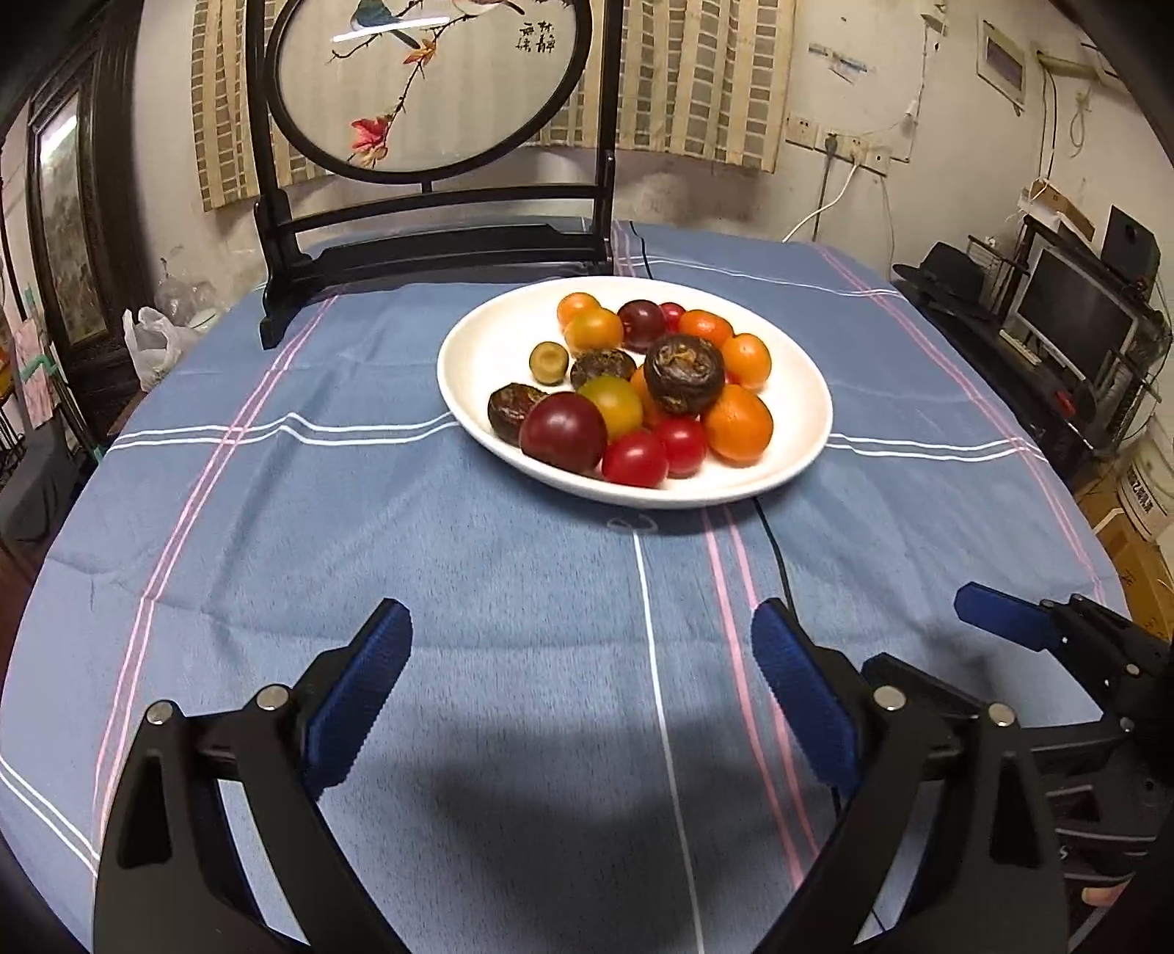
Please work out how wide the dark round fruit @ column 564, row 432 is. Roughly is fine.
39 millimetres

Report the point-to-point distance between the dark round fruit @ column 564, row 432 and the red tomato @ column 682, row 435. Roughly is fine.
64 millimetres

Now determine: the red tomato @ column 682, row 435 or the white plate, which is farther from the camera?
the white plate

